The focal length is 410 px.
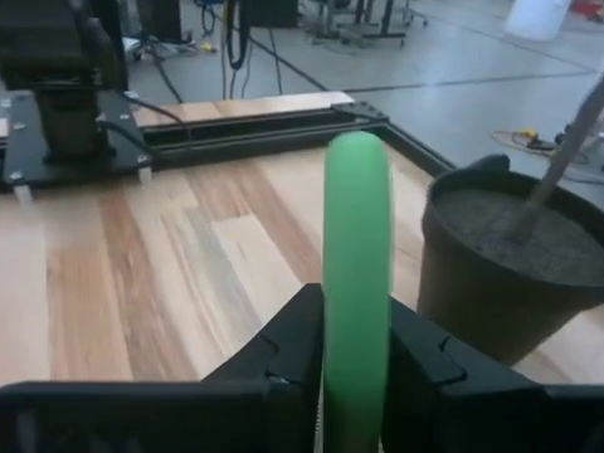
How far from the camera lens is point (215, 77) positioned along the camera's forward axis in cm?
323.5

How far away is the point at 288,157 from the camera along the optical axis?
48.9 cm

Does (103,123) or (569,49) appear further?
(569,49)

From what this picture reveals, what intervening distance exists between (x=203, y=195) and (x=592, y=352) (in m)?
0.353

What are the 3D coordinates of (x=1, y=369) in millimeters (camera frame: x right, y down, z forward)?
(-179, 85, 241)

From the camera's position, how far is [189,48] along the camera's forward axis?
3.755 meters

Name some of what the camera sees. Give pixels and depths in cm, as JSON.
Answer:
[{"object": "green-handled scissors", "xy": [354, 227], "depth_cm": 6.9}, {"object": "plant pot", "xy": [522, 263], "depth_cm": 23.1}]

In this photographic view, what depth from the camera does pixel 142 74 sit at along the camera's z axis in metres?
3.148

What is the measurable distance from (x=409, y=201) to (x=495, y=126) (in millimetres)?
3086

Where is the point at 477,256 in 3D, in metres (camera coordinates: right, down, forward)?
(0.094, 0.016, 0.219)

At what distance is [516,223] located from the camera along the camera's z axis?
0.839 ft

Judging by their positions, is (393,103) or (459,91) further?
(459,91)

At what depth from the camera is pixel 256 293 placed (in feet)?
1.015

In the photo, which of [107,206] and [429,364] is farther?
[107,206]

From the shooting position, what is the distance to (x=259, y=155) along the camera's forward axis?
48.7cm

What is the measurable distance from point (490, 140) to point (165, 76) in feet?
7.932

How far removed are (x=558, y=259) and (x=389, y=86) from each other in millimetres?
3637

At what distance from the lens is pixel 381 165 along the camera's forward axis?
7.3 cm
